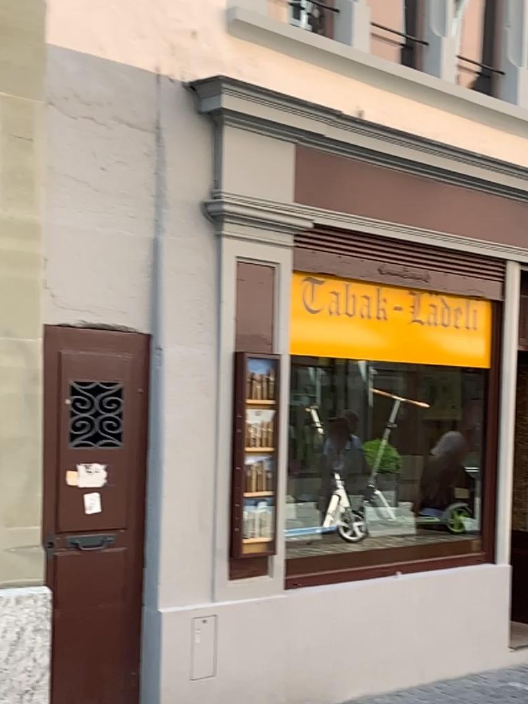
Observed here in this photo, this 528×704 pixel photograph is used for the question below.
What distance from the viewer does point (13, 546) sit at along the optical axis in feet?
15.4

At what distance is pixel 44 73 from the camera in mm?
4915

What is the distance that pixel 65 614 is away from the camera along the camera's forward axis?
4869mm

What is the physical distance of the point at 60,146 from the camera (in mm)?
4965

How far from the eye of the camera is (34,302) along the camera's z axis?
15.8 feet

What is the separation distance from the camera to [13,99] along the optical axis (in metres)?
4.79

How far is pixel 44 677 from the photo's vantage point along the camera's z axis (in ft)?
15.4

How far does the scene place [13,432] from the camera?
15.5 feet
